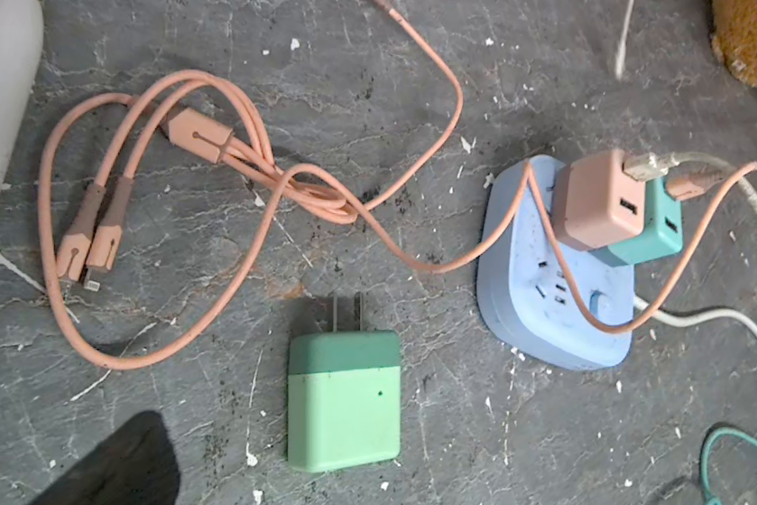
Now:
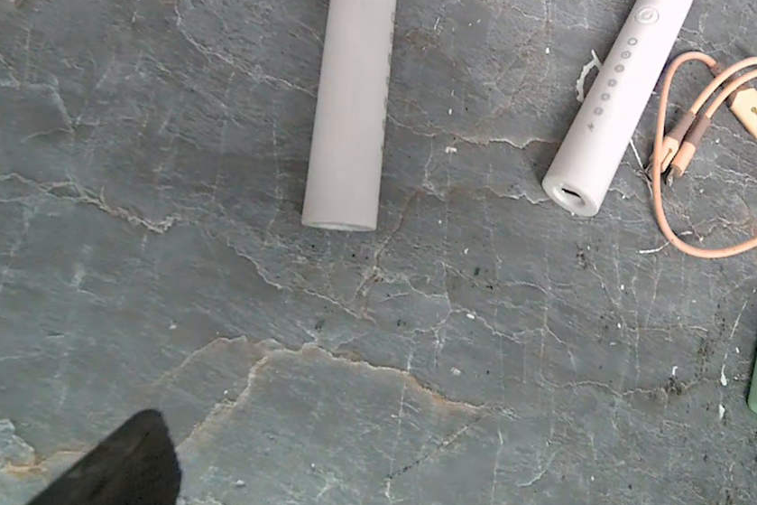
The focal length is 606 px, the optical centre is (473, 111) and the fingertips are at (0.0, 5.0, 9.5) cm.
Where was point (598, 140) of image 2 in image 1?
out of view
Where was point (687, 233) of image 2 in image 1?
[143, 333]
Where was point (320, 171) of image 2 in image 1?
out of view
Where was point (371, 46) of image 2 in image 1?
out of view
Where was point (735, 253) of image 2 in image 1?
[216, 315]
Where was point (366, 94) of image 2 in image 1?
out of view
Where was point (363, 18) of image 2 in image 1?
out of view
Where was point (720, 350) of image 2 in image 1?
[238, 430]
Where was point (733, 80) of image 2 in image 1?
[151, 114]
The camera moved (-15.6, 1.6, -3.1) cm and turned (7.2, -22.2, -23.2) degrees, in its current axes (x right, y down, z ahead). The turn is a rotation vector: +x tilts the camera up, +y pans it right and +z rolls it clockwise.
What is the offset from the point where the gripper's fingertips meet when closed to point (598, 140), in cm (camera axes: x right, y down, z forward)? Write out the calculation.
Match in image 1: out of view, so can't triangulate
Depth ≈ 24.6 cm
Right of the camera = (x − centre x) × depth ÷ focal length = (598 − 473) × 24.6 ÷ 606 = 5.1 cm
Down from the camera = (y − centre y) × depth ÷ focal length = (140 − 111) × 24.6 ÷ 606 = 1.2 cm
Offset = (right, down, depth) − fingertips = (5.1, 1.2, 24.6) − (0.0, 5.0, 9.5) = (5.1, -3.8, 15.1) cm
Would the fingertips close on that exact spot? no
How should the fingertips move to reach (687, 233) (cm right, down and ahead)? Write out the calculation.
Match in image 1: (143, 333)
Lens distortion: small
With the camera's turn undone = (143, 333) rotated by (-7.2, 22.2, 23.2) degrees = (327, 292)
Disparity in x = 327 − 687 = -360 px
Pixels from centre = 327 − 473 = -146 px
Depth = (focal length × move right − pixels from centre × move ahead) ÷ disparity = (606 × (-15.6) − (-146) × (-3.1)) ÷ (-360) = (-9453.6 − 452.6) ÷ (-360) = -9906.2 ÷ (-360) = 27.5 cm
Right of the camera ≈ 9.7 cm
Down from the camera ≈ 5.2 cm
Offset = (right, down, depth) − fingertips = (9.7, 5.2, 27.5) − (0.0, 5.0, 9.5) = (9.7, 0.2, 18.0) cm
Would the fingertips close on that exact spot? no
